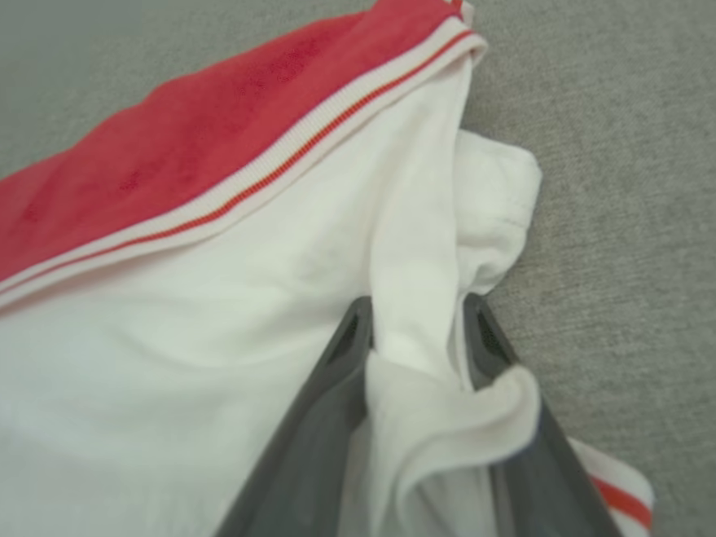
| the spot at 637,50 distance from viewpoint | 114 mm. |
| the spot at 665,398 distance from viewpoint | 72 mm. |
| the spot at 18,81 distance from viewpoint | 260 mm. |
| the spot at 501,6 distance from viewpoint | 144 mm. |
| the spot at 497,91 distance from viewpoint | 123 mm. |
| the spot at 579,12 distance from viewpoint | 130 mm. |
